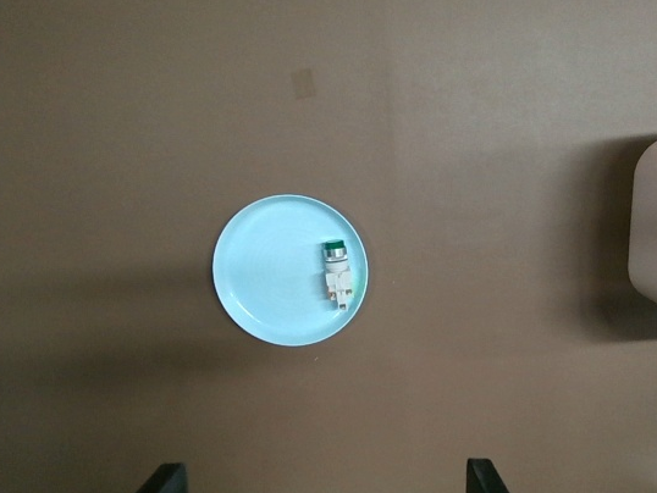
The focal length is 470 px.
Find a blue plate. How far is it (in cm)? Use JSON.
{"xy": [266, 266], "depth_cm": 57.6}
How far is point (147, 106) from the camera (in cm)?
53.0
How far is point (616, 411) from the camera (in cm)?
64.0
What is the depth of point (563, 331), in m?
0.610
